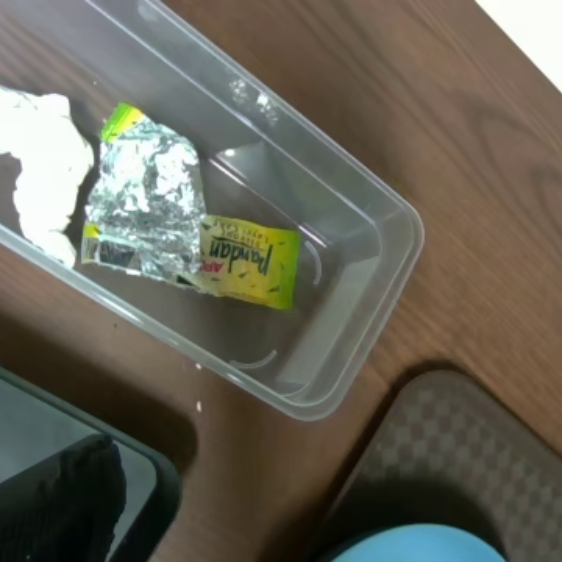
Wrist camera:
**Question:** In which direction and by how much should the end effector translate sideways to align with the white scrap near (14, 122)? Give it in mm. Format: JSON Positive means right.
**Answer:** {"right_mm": -183}

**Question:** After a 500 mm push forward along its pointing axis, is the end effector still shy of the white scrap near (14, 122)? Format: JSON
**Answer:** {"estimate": false}

